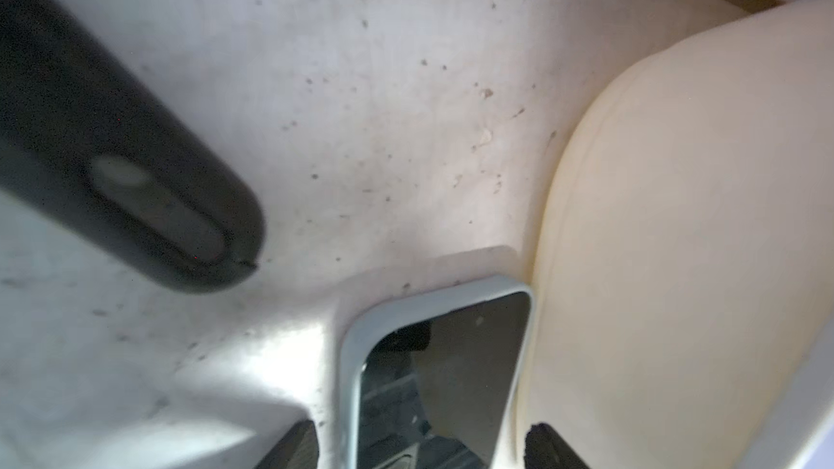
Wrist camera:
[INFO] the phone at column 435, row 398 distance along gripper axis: 0.7 in
